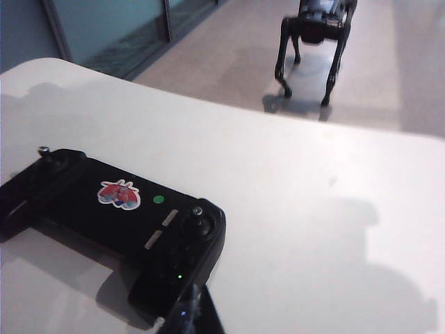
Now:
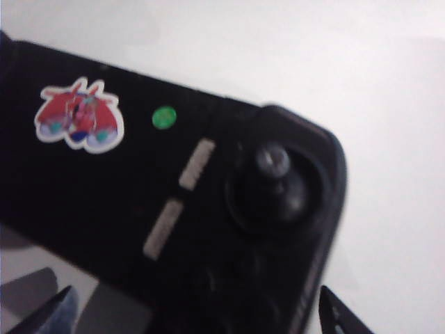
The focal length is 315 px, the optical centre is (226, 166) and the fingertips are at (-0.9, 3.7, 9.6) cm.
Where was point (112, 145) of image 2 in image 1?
[134, 208]
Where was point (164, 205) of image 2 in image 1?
[154, 232]
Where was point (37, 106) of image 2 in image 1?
[98, 188]
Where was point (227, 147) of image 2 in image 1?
[183, 210]
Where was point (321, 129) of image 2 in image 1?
[217, 207]
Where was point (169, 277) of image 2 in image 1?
[155, 252]
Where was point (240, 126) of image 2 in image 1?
[190, 205]
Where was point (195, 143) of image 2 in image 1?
[170, 210]
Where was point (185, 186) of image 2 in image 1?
[164, 225]
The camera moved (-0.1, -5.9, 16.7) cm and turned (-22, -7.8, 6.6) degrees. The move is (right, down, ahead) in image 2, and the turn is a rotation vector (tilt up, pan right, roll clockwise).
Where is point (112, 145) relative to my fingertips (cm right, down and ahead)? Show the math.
In image 1: (134, 208)
Lens distortion: small
Without the rotation = (134, 208) rotated by (22, 7.8, -6.6) degrees = (177, 94)
Disparity in x = 177 − 112 = 65 px
Pixels from centre = 177 − 226 = -49 px
Depth = (focal length × move right − pixels from centre × move ahead) / disparity = (315 × (-0.1) − (-49) × 16.7) / 65 = (-31.5 − (-818.3)) / 65 = 786.8 / 65 = 12.1 cm
Right of the camera = (x − centre x) × depth / focal length = (112 − 226) × 12.1 / 315 = -4.4 cm
Down from the camera = (y − centre y) × depth / focal length = (145 − 166) × 12.1 / 315 = -0.8 cm
Offset = (right, down, depth) − fingertips = (-4.4, -0.8, 12.1) − (-0.9, 3.7, 9.6) = (-3.5, -4.5, 2.5) cm
If I closed now, would that point be between the fingertips? no
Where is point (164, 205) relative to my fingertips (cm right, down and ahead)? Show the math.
In image 1: (154, 232)
Lens distortion: small
Without the rotation = (154, 232) rotated by (22, 7.8, -6.6) degrees = (200, 115)
Disparity in y = 115 − 205 = -90 px
Pixels from centre = 115 − 166 = -51 px
Depth = (focal length × move down − pixels from centre × move ahead) / disparity = (315 × (-5.9) − (-51) × 16.7) / (-90) = (-1858.5 − (-851.7)) / (-90) = -1006.8 / (-90) = 11.2 cm
Right of the camera = (x − centre x) × depth / focal length = (164 − 226) × 11.2 / 315 = -2.2 cm
Down from the camera = (y − centre y) × depth / focal length = (205 − 166) × 11.2 / 315 = 1.4 cm
Offset = (right, down, depth) − fingertips = (-2.2, 1.4, 11.2) − (-0.9, 3.7, 9.6) = (-1.3, -2.3, 1.6) cm
If I closed now, would that point be between the fingertips? no
